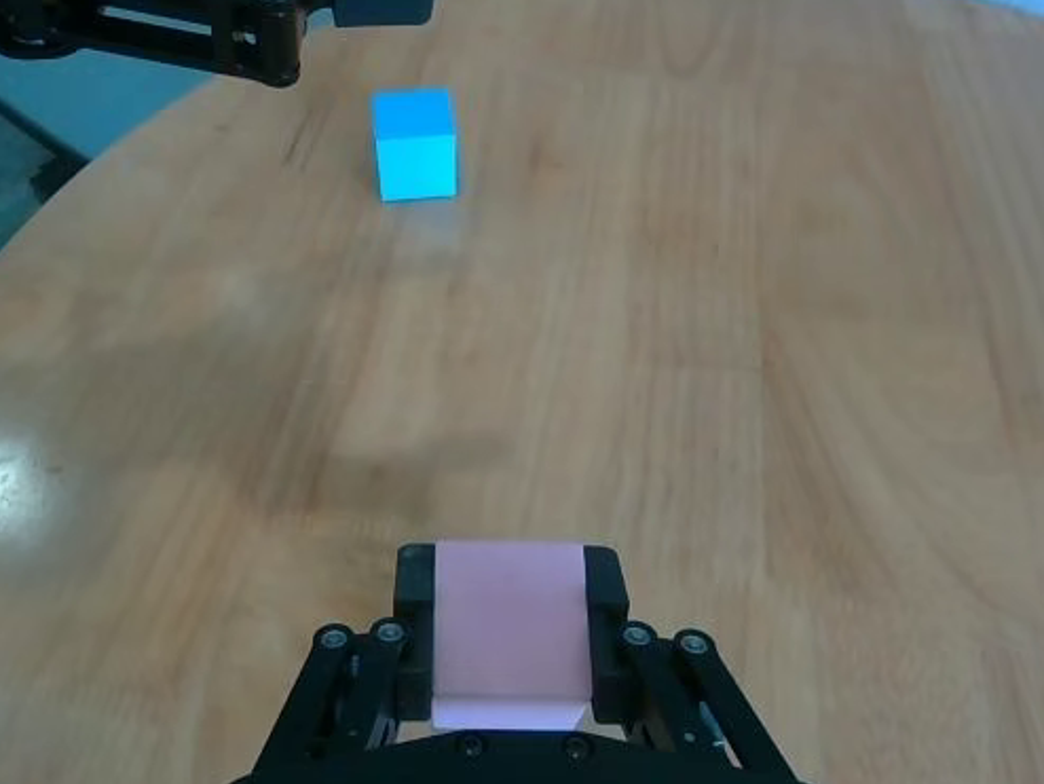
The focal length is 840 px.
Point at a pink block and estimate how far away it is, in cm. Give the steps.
Pixel: (512, 616)
Endpoints: (436, 635), (586, 635)
Size in the image = 586 − 436 = 150 px
Physical size ≈ 2.8 cm
Depth = focal length × physical size ÷ size in the image = 840 × 2.8 ÷ 150 = 15.7 cm
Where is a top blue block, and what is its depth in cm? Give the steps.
Pixel: (402, 113)
Endpoints: (375, 116), (453, 111)
Size in the image = √((453 − 375)² + (116 − 111)²) = 78 px
Physical size ≈ 3.0 cm
Depth = focal length × physical size ÷ size in the image = 840 × 3.0 ÷ 78 = 32.3 cm
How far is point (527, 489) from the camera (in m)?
0.254
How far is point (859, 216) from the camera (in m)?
0.325
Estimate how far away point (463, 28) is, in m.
0.414
